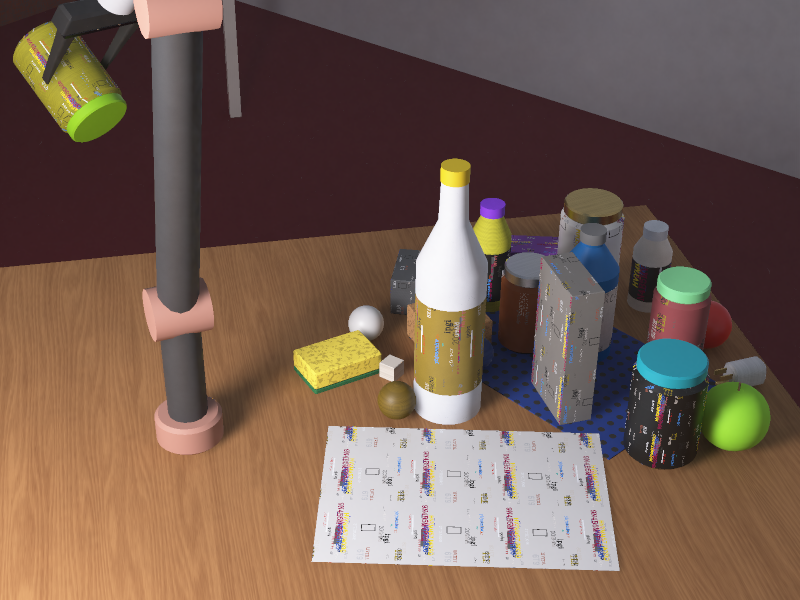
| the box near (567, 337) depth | 1.39 meters. |
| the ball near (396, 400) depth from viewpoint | 1.44 meters. |
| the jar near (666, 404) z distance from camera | 1.34 meters. |
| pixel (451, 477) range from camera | 1.38 meters. |
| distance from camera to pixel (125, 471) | 1.39 meters. |
